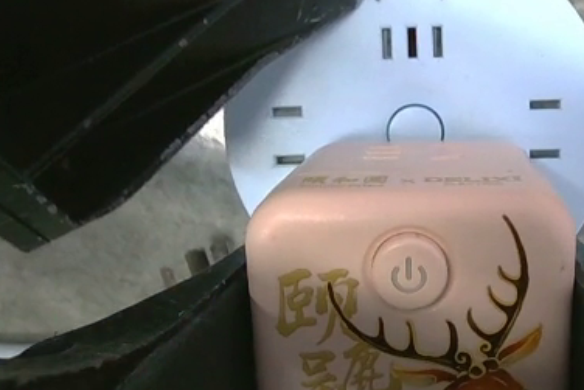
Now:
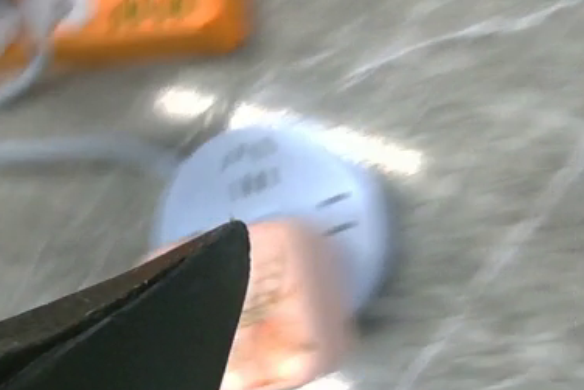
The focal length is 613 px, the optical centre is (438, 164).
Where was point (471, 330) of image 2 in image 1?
out of view
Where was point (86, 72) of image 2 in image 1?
out of view
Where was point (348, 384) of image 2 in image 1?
hidden
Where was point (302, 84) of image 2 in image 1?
out of view
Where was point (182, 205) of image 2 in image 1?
hidden
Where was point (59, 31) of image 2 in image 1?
out of view
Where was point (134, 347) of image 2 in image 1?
on the gripper
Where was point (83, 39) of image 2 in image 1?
out of view
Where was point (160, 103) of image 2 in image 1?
out of view
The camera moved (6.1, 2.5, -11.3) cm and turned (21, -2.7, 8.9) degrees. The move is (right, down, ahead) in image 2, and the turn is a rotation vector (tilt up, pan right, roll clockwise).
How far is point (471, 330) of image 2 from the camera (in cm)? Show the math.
Match in image 1: out of view, so can't triangulate
Depth ≈ 27.8 cm
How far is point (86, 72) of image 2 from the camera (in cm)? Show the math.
Match in image 1: out of view, so can't triangulate
Depth ≈ 31.4 cm
